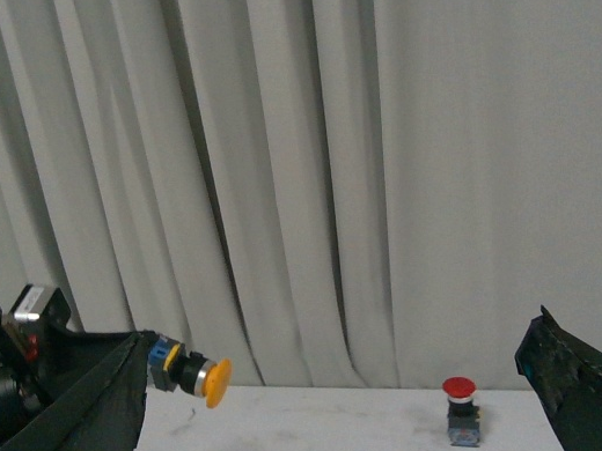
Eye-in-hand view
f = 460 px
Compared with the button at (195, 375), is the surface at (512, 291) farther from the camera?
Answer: Yes.
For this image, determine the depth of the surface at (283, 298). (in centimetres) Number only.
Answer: 70
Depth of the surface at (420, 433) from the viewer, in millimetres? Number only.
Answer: 591
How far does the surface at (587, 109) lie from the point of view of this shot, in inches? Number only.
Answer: 20
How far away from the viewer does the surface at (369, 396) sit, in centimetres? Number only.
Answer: 69
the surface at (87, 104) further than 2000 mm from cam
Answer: No.
